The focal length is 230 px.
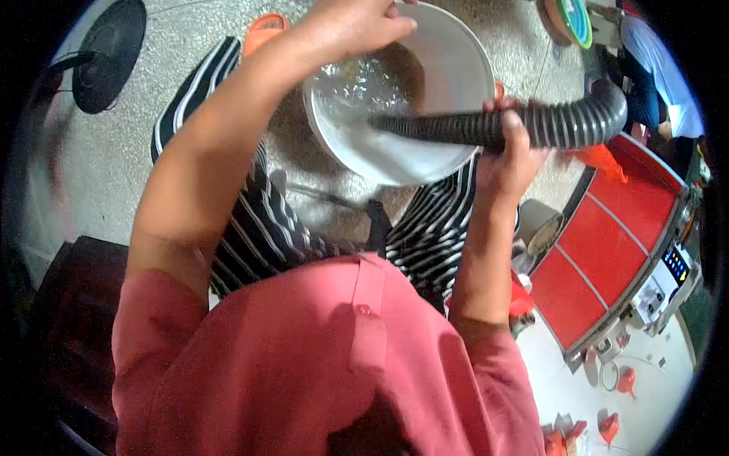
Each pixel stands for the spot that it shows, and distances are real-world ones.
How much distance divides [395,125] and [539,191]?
0.98 metres

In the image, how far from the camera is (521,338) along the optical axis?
1.18 meters

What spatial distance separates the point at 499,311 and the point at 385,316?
6.58 inches

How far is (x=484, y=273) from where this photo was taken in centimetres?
25.1

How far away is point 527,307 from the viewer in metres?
0.63

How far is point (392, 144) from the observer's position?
18.07 inches

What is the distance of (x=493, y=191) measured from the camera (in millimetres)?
209

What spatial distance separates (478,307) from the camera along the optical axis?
264mm

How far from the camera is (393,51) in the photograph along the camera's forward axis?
0.40 m

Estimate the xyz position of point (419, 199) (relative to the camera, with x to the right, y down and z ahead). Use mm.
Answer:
(133, -91, 540)

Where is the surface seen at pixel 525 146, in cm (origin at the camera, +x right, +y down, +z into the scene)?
(14.0, -7.9, 15.5)

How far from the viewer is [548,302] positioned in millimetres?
1496

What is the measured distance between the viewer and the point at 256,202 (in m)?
0.24

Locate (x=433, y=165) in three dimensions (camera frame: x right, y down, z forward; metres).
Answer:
(0.121, -0.127, 0.379)
